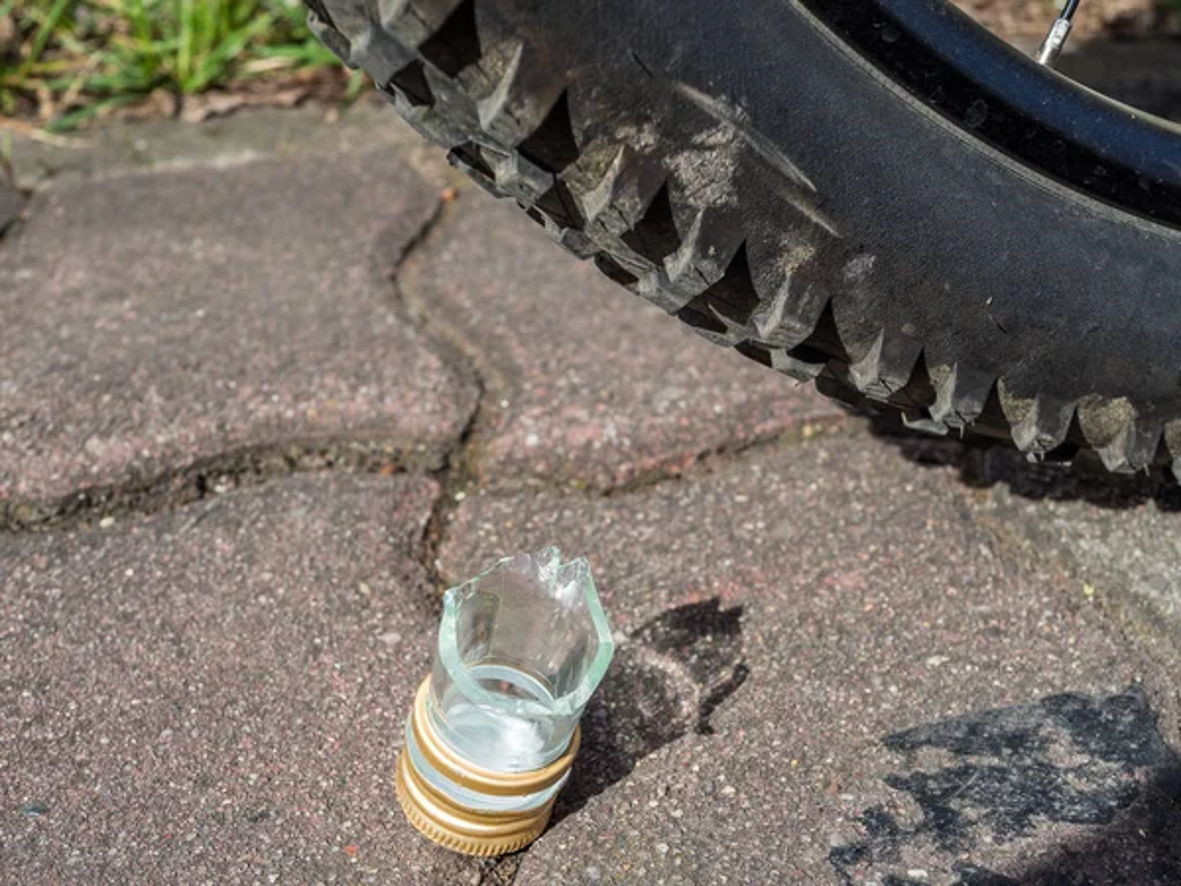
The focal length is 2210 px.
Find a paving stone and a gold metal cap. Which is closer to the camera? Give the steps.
Paving stone: at (225, 144), depth ≈ 61.2 cm
Gold metal cap: at (475, 778), depth ≈ 38.3 cm
Comparison: 38.3 < 61.2
Closer: gold metal cap
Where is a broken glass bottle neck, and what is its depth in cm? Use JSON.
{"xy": [518, 662], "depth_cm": 41.0}
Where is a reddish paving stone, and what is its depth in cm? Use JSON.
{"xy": [589, 359], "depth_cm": 51.2}
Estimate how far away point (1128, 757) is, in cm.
41.9
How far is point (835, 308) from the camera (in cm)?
39.8
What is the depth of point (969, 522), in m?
0.470
